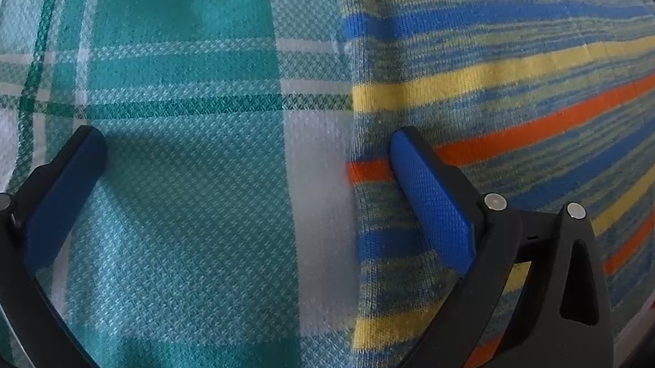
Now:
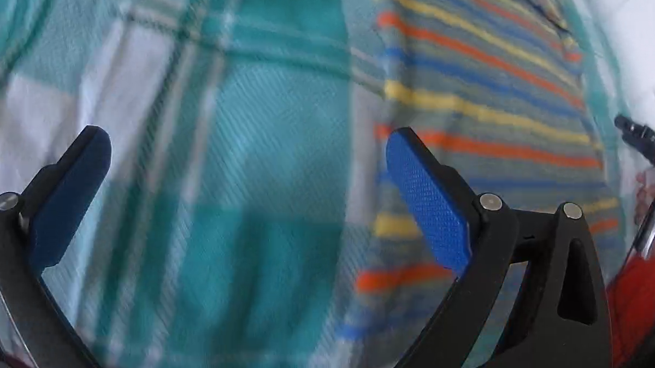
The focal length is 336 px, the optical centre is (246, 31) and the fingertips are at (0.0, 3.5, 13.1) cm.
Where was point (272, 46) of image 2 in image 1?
[144, 86]
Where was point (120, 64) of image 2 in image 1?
out of view
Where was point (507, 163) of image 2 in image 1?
[586, 130]
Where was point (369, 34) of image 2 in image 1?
[314, 2]
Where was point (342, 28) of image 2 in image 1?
[263, 8]
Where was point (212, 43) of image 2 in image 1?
[68, 104]
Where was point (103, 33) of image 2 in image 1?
out of view
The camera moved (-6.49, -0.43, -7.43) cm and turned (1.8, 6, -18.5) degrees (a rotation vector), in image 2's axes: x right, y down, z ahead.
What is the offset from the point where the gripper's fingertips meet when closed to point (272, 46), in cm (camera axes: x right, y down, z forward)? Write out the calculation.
Same point in image 1: (144, 86)
Lens distortion: small
Corrected for the turn = (144, 86) rotated by (-1.8, -6, 18.5) degrees = (90, 56)
Shift in x = 90 - 272 = -182 px
Pixels from centre = 90 - 246 = -156 px
Depth = (focal length × move right - pixels from centre × move ahead) / shift = (336 × (-6.49) - (-156) × (-7.43)) / (-182) = (-2180.64 - 1159.08) / (-182) = -3339.72 / (-182) = 18.4 cm
Right of the camera = (x - centre x) × depth / focal length = (272 - 246) × 18.4 / 336 = 1.4 cm
Down from the camera = (y - centre y) × depth / focal length = (46 - 31) × 18.4 / 336 = 0.8 cm
From the fingertips = (right, down, depth) - fingertips = (1.4, 0.8, 18.4) - (0.0, 3.5, 13.1) = (1.4, -2.7, 5.3) cm
Would the fingertips close on that exact spot? no
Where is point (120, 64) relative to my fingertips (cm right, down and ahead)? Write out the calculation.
Same point in image 1: out of view, so can't triangulate
Depth by eye ≈ 14.8 cm
Right of the camera ≈ -5.8 cm
Down from the camera ≈ 1.5 cm
From the fingertips = (right, down, depth) - fingertips = (-5.8, 1.5, 14.8) - (0.0, 3.5, 13.1) = (-5.8, -2.0, 1.7) cm
Would the fingertips close on that exact spot? no
